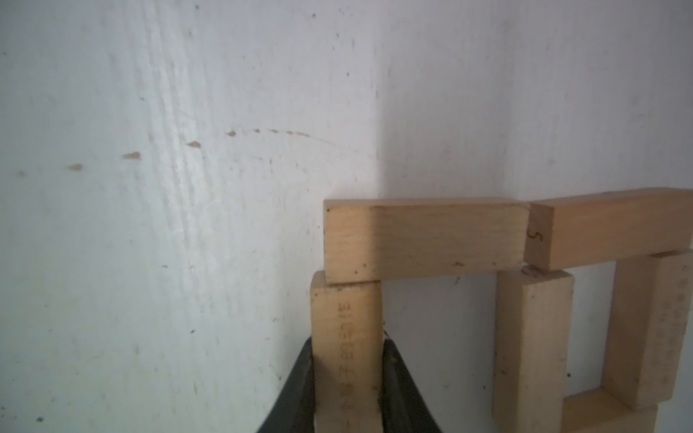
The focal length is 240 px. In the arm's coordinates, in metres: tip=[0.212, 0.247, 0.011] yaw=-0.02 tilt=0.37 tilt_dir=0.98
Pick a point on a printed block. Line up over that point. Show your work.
Printed block: pixel (347, 375)
Where the gripper would land: (346, 354)
Offset right in the image: about -0.002 m
Offset up in the image: about 0.002 m
Image right, in the arm's axes = (cos(yaw), sin(yaw)) = (cos(-0.02), sin(-0.02)) = (1.000, -0.020)
Image up, in the arm's axes = (-sin(yaw), cos(yaw)) = (0.020, 1.000)
Move = offset right * image right + offset up * image up = -0.002 * (1.000, -0.020) + 0.002 * (0.020, 1.000) = (-0.002, 0.002) m
New position = tip + move = (0.212, 0.247) + (-0.002, 0.002) = (0.210, 0.249) m
Length of the move = sqrt((-0.002)^2 + 0.002^2) = 0.003 m
Already lined up (within 0.02 m)? 0.003 < 0.02, so yes
